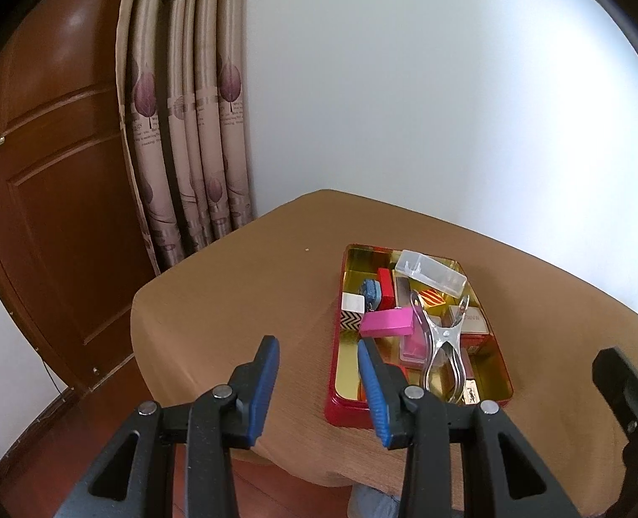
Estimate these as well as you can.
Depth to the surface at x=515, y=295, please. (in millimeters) About 360 mm.
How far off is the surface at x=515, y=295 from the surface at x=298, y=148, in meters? About 0.688 m.
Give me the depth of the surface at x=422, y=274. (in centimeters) About 30.3 cm.
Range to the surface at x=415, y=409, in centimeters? About 6.6 cm.
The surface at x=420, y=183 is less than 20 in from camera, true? Nope.
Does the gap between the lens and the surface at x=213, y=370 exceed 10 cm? Yep.
